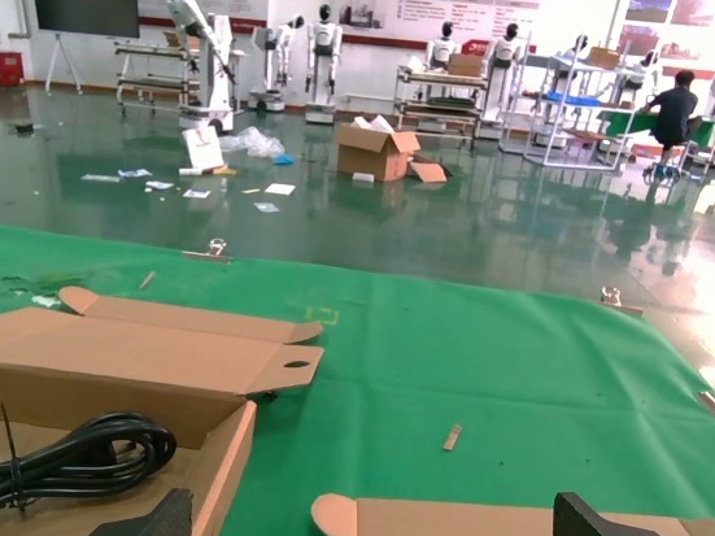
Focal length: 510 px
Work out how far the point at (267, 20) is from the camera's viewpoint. ~5.42 metres.
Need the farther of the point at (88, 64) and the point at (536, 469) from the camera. The point at (88, 64).
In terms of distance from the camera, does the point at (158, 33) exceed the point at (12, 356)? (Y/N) Y.
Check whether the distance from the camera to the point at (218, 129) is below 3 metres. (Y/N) N.
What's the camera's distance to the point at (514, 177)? ~4.54 metres.
